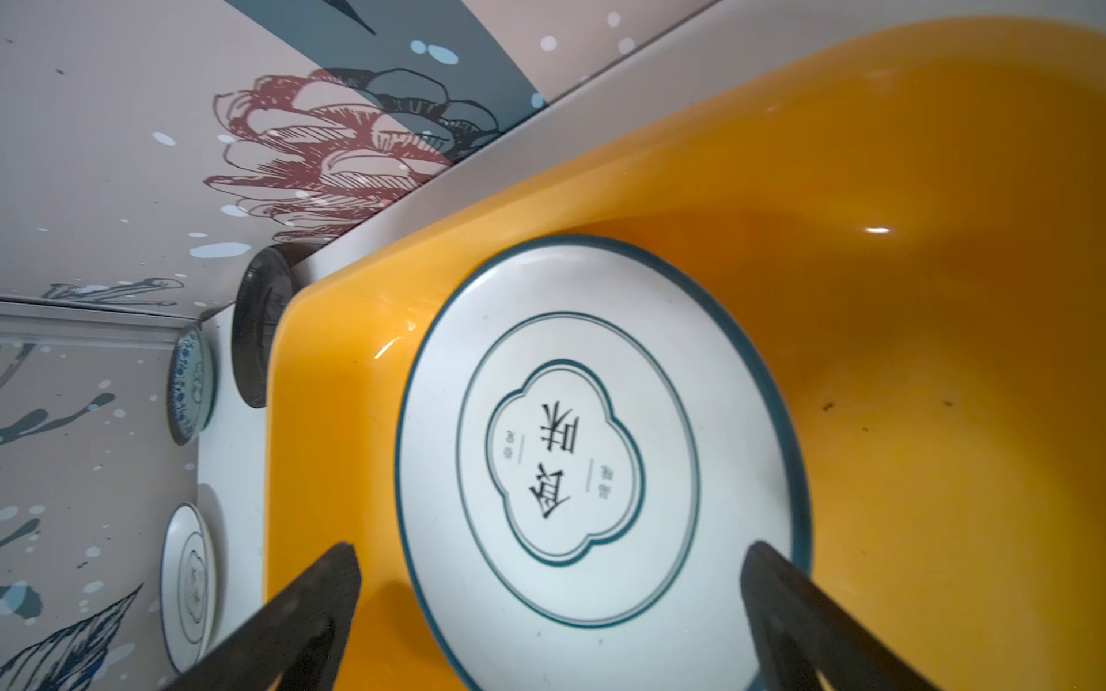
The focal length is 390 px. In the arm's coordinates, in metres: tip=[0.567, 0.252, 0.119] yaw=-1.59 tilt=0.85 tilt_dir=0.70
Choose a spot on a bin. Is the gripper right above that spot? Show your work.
Bin: pixel (897, 298)
Going straight down, the gripper lands at: (644, 505)
Error right in the picture: about 0.080 m
Error up in the picture: about 0.068 m
Picture right, in the arm's axes = (cos(yaw), sin(yaw)) = (cos(-1.59), sin(-1.59)) = (-0.019, -1.000)
Picture up, in the arm's axes = (-sin(yaw), cos(yaw)) = (1.000, -0.019)
Move = error right * picture right + error up * picture up = 0.080 * (-0.019, -1.000) + 0.068 * (1.000, -0.019) = (0.066, -0.081) m
New position = tip + move = (0.567, 0.252) + (0.066, -0.081) = (0.633, 0.171) m
Length of the move = sqrt(0.066^2 + (-0.081)^2) = 0.104 m
Lined up (within 0.02 m)? 0.104 >= 0.02, so no
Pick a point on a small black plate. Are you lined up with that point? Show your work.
Small black plate: pixel (261, 329)
Going straight down, the gripper lands at: (644, 505)
Error right in the picture: about -0.429 m
Error up in the picture: about 0.106 m
Picture right, in the arm's axes = (cos(yaw), sin(yaw)) = (cos(-1.59), sin(-1.59)) = (-0.019, -1.000)
Picture up, in the arm's axes = (-sin(yaw), cos(yaw)) = (1.000, -0.019)
Move = error right * picture right + error up * picture up = -0.429 * (-0.019, -1.000) + 0.106 * (1.000, -0.019) = (0.114, 0.427) m
New position = tip + move = (0.567, 0.252) + (0.114, 0.427) = (0.681, 0.679) m
Length of the move = sqrt(0.114^2 + 0.427^2) = 0.442 m
Lined up (within 0.02 m)? 0.442 >= 0.02, so no
